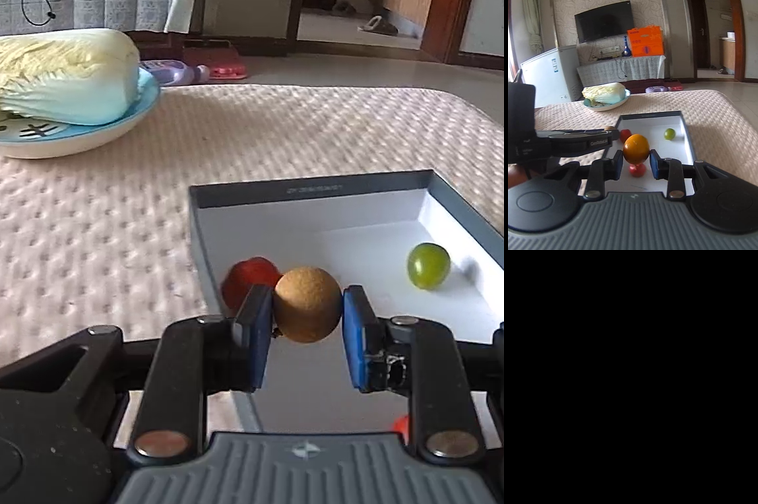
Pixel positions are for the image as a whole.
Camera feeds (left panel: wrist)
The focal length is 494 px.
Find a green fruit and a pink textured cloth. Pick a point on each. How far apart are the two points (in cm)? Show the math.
Green fruit: pixel (427, 266), depth ≈ 28.0 cm
Pink textured cloth: pixel (13, 217), depth ≈ 29.0 cm
Difference in the image plane ≈ 27.0 cm
Depth difference = 29.0 − 28.0 = 1.0 cm
Total distance = √(difference in the image plane² + depth difference²) = √(27.0² + 1.0²) = 27.0 cm
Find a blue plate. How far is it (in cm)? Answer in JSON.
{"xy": [58, 142], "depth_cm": 32.9}
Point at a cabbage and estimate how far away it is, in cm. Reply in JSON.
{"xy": [43, 75], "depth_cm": 35.5}
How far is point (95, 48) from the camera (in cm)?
36.8
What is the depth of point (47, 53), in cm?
35.7
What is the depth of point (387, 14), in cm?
333.2
